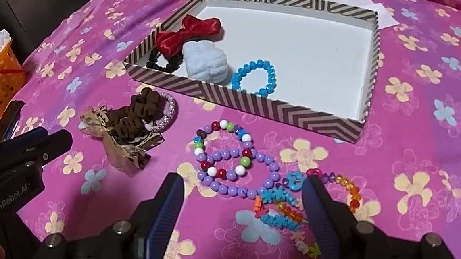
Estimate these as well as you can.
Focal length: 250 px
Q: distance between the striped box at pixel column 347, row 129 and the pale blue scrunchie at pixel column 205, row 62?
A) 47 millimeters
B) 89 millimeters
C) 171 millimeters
C)
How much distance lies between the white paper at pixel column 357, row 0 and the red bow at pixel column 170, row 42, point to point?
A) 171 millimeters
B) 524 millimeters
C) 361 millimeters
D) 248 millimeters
C)
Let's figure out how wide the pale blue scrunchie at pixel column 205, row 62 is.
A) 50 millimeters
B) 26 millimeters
A)
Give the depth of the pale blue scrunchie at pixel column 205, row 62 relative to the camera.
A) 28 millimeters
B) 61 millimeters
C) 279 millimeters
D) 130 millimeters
C)
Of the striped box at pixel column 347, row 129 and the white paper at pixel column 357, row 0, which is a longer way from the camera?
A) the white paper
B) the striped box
A)
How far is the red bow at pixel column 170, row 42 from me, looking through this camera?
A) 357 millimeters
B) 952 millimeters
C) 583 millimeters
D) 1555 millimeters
A)
